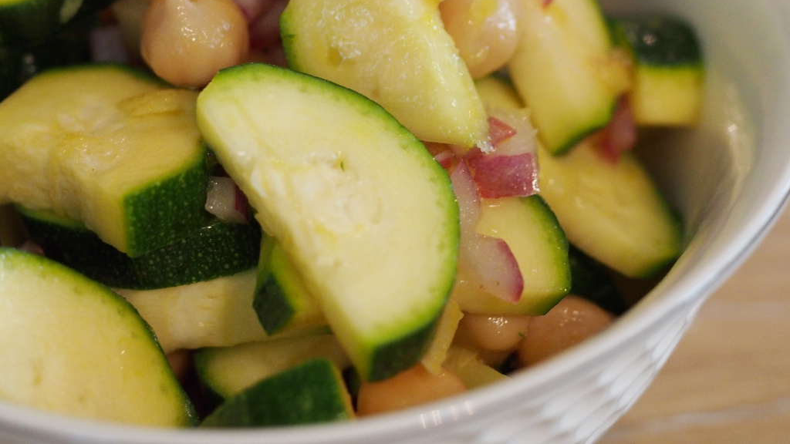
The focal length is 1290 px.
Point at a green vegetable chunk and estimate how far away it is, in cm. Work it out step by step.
Position in the image: (342, 205)
Edge pixels: (245, 64), (431, 336)
Size in pixels = sqrt((431 - 245)**2 + (336 - 64)**2) = 330 px
True size ~ 3.1 cm
Depth = focal length * true size / size in pixels = 1290 * 3.1 / 330 = 12.1 cm
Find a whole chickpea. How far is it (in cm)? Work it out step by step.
Position in the image: (192, 33)
Edge pixels: (140, 41), (247, 27)
Size in pixels = sqrt((247 - 140)**2 + (41 - 27)**2) = 108 px
True size ~ 1.1 cm
Depth = focal length * true size / size in pixels = 1290 * 1.1 / 108 = 13.1 cm
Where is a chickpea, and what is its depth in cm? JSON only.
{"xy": [482, 18], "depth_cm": 14.2}
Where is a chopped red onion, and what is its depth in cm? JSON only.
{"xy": [465, 195], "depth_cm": 13.1}
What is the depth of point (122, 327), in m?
0.125
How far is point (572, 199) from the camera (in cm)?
14.7
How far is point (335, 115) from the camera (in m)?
0.125
